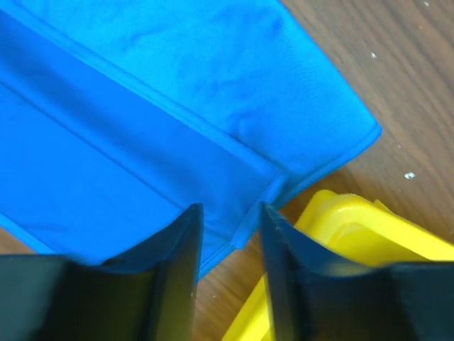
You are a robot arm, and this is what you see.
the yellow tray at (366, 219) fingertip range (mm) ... 71
